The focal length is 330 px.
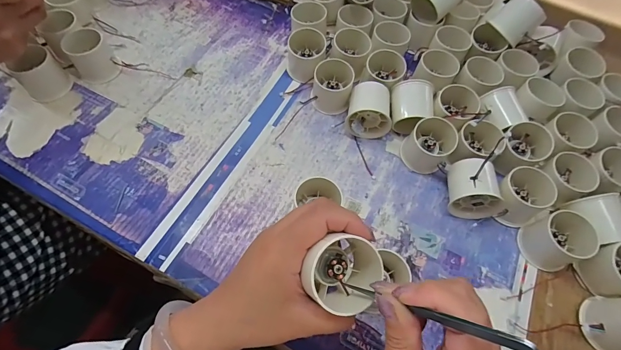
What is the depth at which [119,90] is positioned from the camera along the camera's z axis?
463 mm

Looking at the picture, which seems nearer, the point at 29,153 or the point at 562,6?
the point at 29,153

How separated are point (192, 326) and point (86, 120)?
0.343 m

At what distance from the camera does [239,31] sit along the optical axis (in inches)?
20.66

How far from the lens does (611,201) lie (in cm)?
35.4

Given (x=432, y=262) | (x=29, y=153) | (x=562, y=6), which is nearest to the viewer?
(x=432, y=262)

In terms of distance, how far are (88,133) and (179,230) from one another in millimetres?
190

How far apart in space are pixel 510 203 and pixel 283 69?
1.123 feet

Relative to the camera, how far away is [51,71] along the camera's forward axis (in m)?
0.429

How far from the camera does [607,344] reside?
1.047 feet

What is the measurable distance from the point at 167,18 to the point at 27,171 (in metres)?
0.305

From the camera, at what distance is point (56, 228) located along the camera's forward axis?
53.5 centimetres

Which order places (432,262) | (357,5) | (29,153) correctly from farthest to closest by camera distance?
(357,5) → (29,153) → (432,262)

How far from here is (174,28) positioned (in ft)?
1.725

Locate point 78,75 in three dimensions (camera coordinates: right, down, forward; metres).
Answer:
(-0.333, -0.143, 0.476)

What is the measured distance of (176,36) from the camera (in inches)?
20.37

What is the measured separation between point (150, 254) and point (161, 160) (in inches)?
4.65

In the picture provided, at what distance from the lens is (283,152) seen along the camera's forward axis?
0.426 m

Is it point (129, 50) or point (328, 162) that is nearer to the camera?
point (328, 162)

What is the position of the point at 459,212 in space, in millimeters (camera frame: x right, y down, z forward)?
(173, 43, 384)

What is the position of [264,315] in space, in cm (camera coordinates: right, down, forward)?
(-3.0, 9.3, 21.9)

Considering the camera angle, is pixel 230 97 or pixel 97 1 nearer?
pixel 230 97

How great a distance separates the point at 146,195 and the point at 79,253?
0.966ft
